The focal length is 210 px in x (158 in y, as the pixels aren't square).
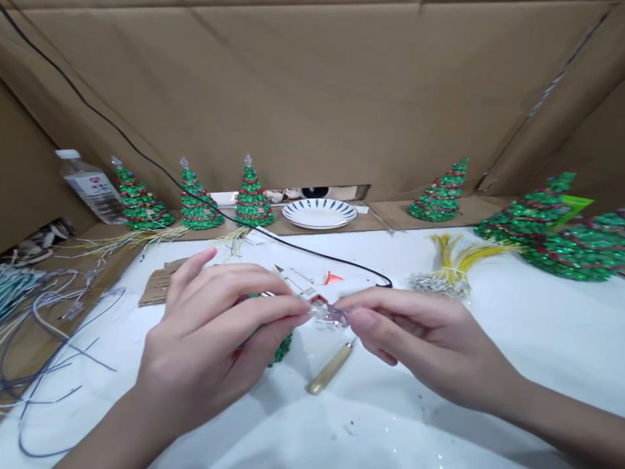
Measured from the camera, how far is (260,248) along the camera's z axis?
40.2cm

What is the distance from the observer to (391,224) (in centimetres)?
51.8

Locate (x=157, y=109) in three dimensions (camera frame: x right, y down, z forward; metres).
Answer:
(-0.304, -0.325, 0.373)

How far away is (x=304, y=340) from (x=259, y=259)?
188 millimetres

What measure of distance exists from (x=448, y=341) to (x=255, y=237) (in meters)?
0.376

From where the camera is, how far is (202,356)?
0.076 m

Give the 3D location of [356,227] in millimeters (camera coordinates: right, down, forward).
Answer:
(97, -21, 493)

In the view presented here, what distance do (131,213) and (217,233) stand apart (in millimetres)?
193

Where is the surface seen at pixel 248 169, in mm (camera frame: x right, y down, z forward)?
(-131, -174, 406)

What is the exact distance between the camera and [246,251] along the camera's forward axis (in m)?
0.390

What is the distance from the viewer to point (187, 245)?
15.70 inches

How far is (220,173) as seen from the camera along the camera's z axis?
0.483m

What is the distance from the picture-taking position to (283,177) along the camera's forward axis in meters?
0.543

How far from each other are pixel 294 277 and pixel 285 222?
235 mm

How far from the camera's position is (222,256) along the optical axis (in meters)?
0.370

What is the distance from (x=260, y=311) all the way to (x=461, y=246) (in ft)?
1.395

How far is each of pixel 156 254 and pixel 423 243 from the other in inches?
21.07

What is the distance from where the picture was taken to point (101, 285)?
0.283 m
